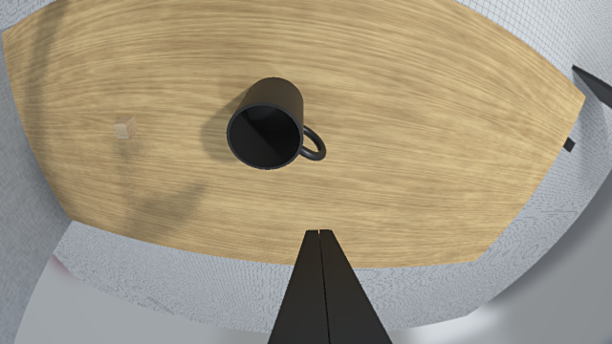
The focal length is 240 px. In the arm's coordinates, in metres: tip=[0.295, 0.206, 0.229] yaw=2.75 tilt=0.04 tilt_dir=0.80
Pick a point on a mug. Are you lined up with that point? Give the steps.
Mug: pixel (272, 127)
Spot straight below the gripper: (311, 107)
Error right in the picture ≈ -0.049 m
Error up in the picture ≈ -0.025 m
Picture right, in the arm's axes = (cos(yaw), sin(yaw)) = (cos(2.75), sin(2.75)) = (-0.924, 0.382)
Picture up, in the arm's axes = (-sin(yaw), cos(yaw)) = (-0.382, -0.924)
Move = error right · picture right + error up · picture up = -0.049 · (-0.924, 0.382) + (-0.025) · (-0.382, -0.924) = (0.055, 0.004) m
Target = tip + move = (0.295, 0.206) + (0.055, 0.004) = (0.350, 0.210) m
Distance to move = √(0.055² + 0.004²) = 0.055 m
Lined up (within 0.02 m)? 0.055 ≥ 0.02, so no
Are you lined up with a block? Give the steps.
Block: pixel (125, 126)
Spot straight below the gripper: (311, 107)
Error right in the picture ≈ -0.259 m
Error up in the picture ≈ 0.000 m
Picture right, in the arm's axes = (cos(yaw), sin(yaw)) = (cos(2.75), sin(2.75)) = (-0.924, 0.382)
Picture up, in the arm's axes = (-sin(yaw), cos(yaw)) = (-0.382, -0.924)
Move = error right · picture right + error up · picture up = -0.259 · (-0.924, 0.382) + 0.000 · (-0.382, -0.924) = (0.239, -0.099) m
Target = tip + move = (0.295, 0.206) + (0.239, -0.099) = (0.534, 0.107) m
Distance to move = √(0.239² + (-0.099)²) = 0.259 m
Lined up (within 0.02 m)? 0.259 ≥ 0.02, so no
